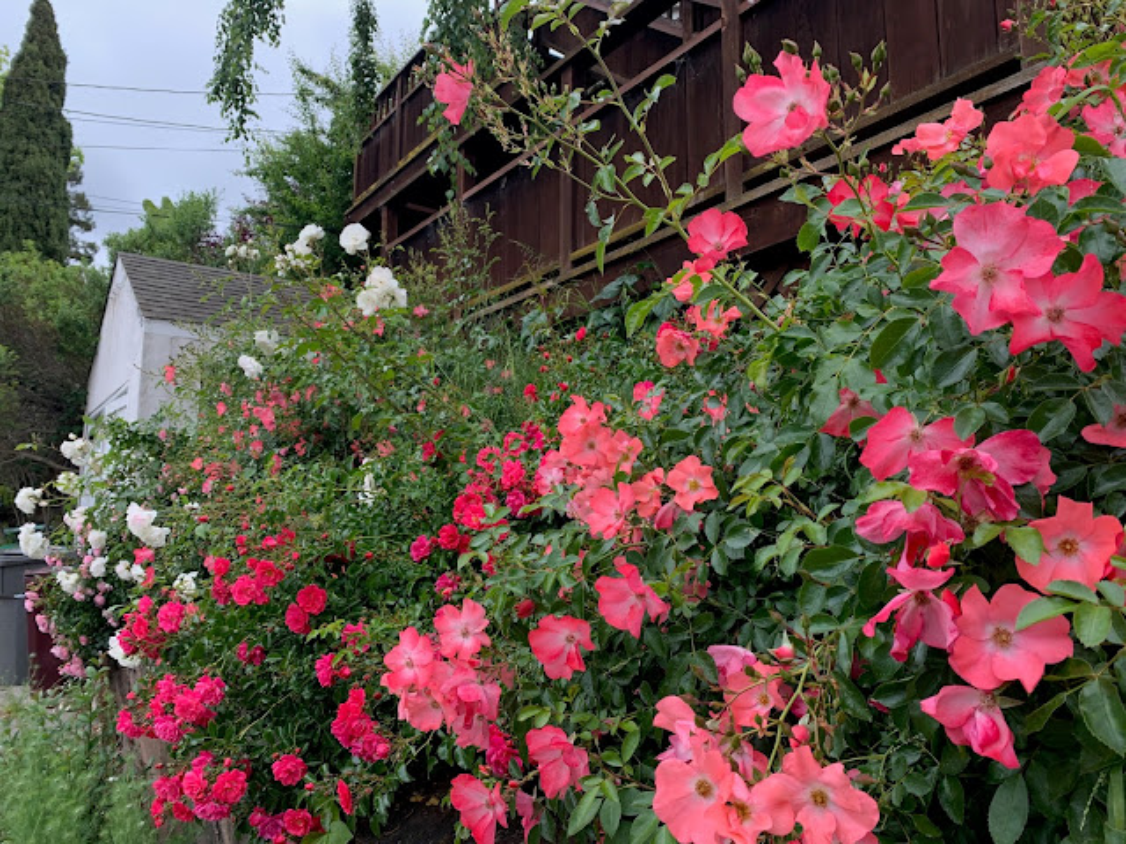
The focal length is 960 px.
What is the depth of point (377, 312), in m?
3.824
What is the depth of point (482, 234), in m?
5.789
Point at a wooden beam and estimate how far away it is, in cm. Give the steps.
Location: (743, 199)
Opposite edges: (474, 315), (1038, 67)
Size in the image = √((1038 − 474)² + (315 − 67)²) = 616 px
Actual size ≈ 270.9 cm
Depth = focal length × actual size / size in the image = 960 × 270.9 / 616 = 422.2 cm
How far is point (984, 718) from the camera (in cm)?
240.6
